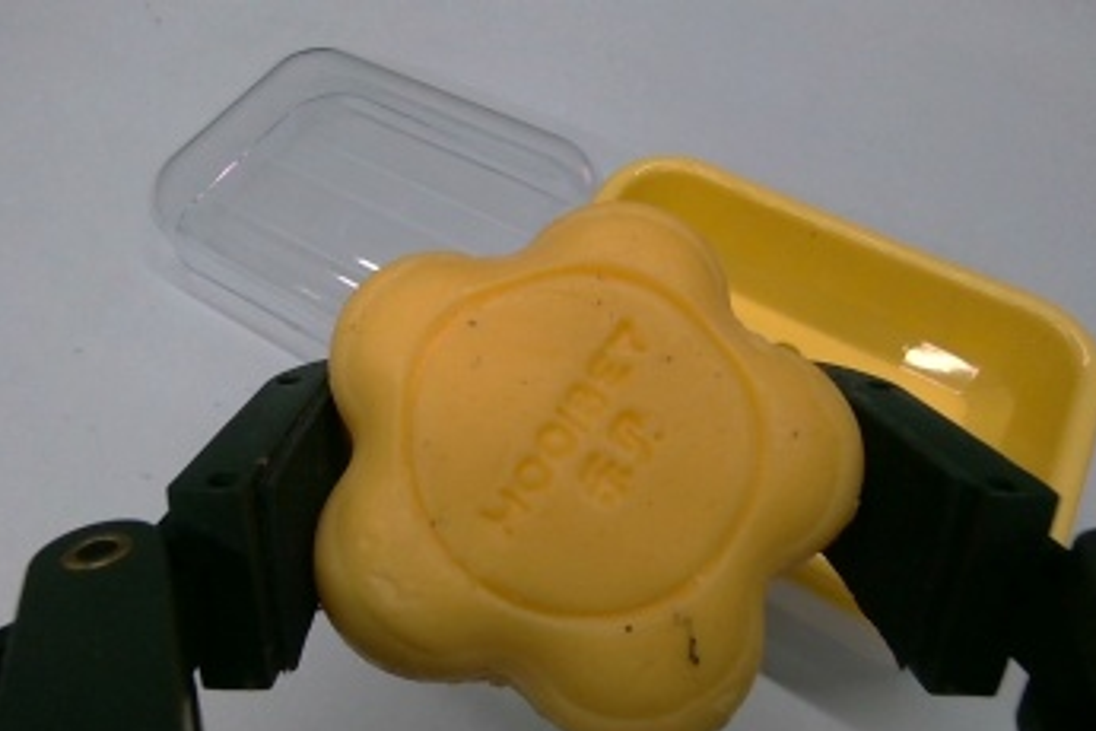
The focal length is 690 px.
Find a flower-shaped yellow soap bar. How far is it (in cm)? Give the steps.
Position in the image: (605, 456)
Endpoints: (331, 371), (821, 548)
Apparent span = sqrt((821 - 331)^2 + (548 - 371)^2) = 521 px
Real span: about 5.6 cm
Distance from the camera = focal length * real span / apparent span = 690 * 5.6 / 521 = 7.4 cm
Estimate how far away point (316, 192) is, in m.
0.243
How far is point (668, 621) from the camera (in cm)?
6.5
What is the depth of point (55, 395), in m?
0.208
